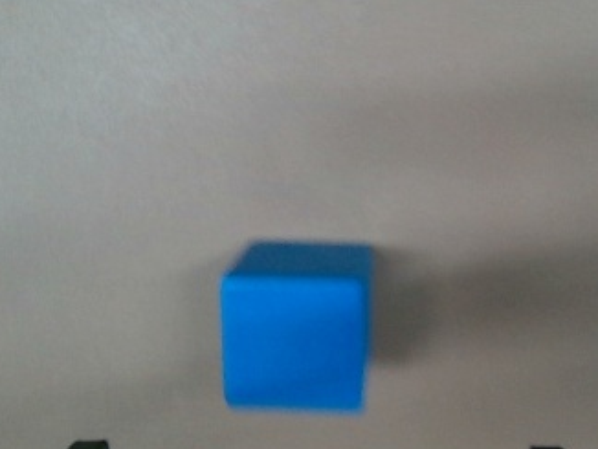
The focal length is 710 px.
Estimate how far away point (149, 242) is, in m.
0.295
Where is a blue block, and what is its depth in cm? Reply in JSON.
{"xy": [298, 299], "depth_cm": 24.5}
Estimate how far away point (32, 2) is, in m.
0.277
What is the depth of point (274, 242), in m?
0.288
